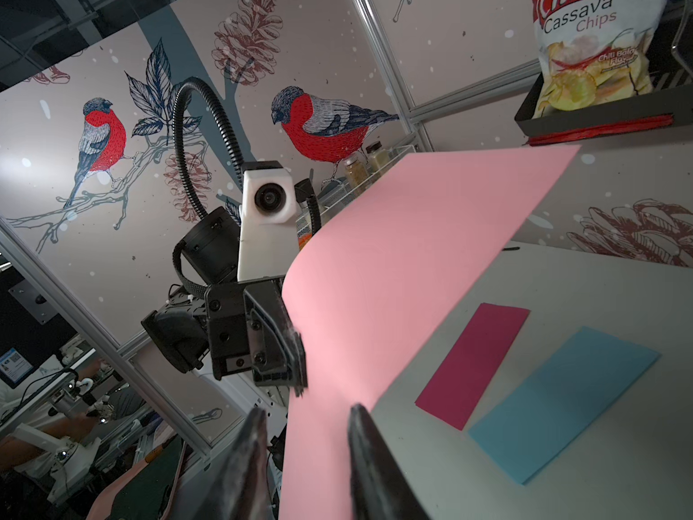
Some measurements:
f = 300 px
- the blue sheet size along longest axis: 0.297 m
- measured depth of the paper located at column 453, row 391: 0.615 m
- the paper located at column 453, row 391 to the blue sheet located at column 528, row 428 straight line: 0.136 m
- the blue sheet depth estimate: 0.495 m
